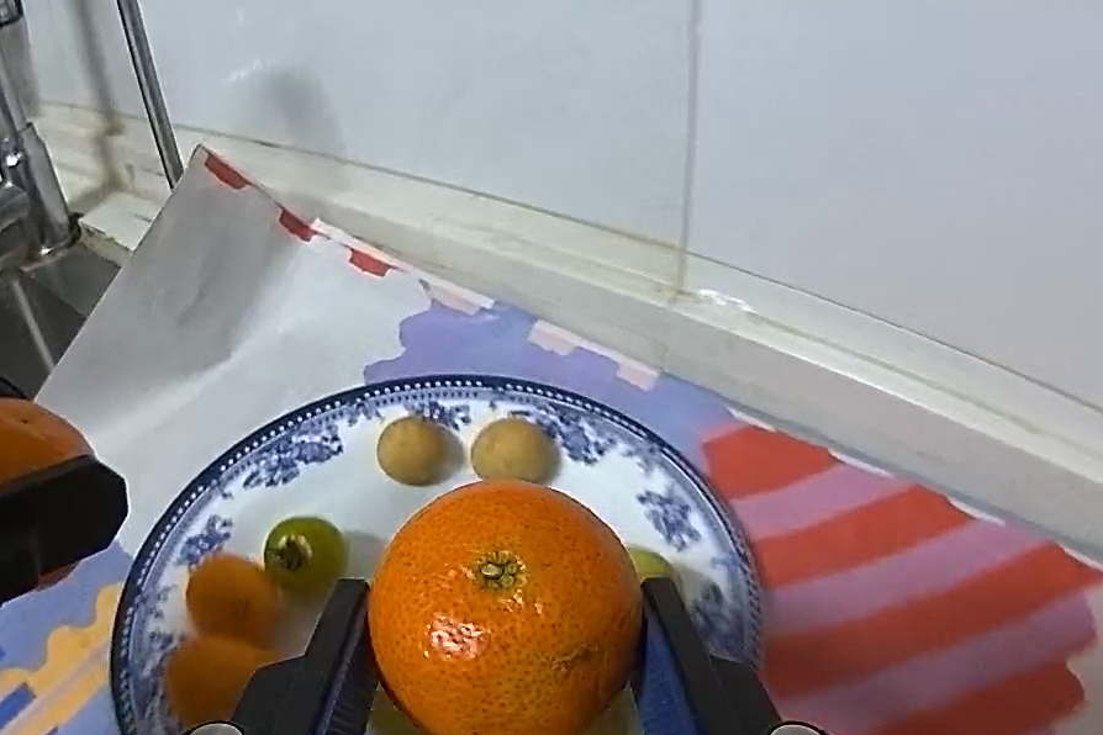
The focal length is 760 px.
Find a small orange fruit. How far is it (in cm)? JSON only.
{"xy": [502, 595], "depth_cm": 9.8}
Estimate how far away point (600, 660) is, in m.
0.100
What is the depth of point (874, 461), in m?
0.274
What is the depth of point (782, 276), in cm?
27.6
